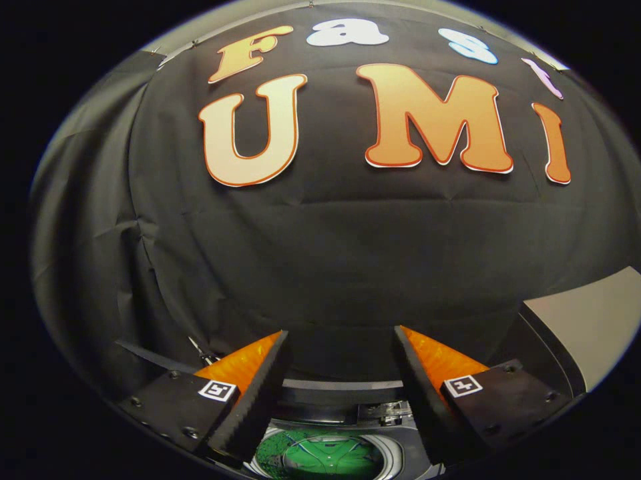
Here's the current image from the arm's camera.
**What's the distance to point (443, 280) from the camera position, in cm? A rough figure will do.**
About 46 centimeters from the camera.

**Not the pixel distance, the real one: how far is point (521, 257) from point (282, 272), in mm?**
Somewhere around 643 millimeters.

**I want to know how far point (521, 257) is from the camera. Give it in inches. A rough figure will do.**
It's roughly 16 inches from the lens.

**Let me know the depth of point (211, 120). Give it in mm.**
460 millimeters from the camera.

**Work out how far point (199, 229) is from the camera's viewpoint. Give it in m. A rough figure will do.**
Somewhere near 0.56 meters.

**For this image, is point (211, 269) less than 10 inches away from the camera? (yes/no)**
No.

